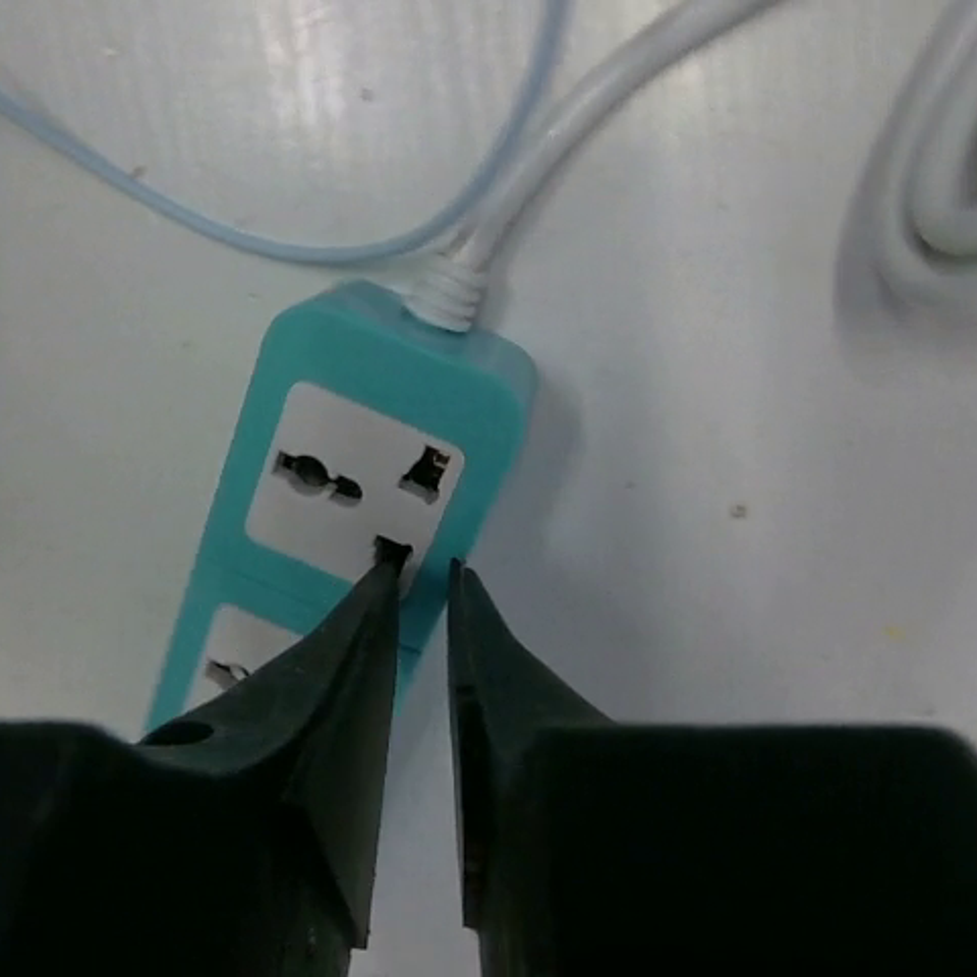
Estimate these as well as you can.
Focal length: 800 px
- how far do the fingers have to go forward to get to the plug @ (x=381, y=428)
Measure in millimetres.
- 17 millimetres
